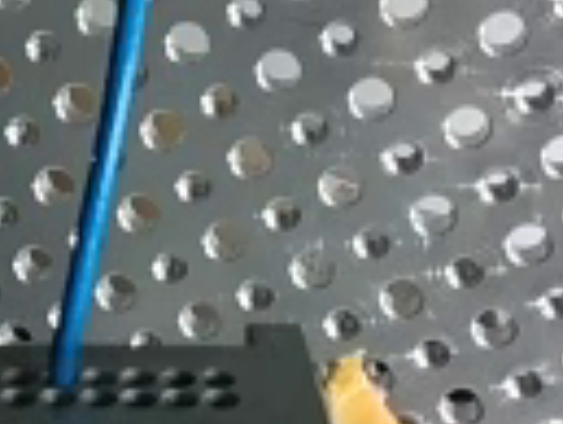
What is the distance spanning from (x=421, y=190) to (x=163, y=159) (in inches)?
2.16

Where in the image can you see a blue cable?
(128, 32)

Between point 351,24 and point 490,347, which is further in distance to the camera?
point 490,347

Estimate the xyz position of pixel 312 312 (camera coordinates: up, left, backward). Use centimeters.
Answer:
(-2.2, -0.7, -29.6)

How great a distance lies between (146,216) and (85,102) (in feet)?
0.095

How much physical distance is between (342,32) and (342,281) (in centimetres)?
5.5

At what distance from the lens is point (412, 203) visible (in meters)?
0.286

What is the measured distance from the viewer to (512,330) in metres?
0.293

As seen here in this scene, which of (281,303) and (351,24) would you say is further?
(281,303)

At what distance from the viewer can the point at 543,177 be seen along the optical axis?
28.2 centimetres

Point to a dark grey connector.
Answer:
[98,404]

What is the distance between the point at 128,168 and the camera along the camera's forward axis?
0.288m

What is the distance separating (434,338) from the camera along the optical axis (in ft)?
0.968

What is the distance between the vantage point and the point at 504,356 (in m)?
0.295

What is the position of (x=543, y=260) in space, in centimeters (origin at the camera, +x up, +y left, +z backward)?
(-1.0, -5.4, -28.8)

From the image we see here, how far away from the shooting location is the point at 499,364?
296mm

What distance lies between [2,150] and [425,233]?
0.309 feet

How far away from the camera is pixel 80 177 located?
289mm
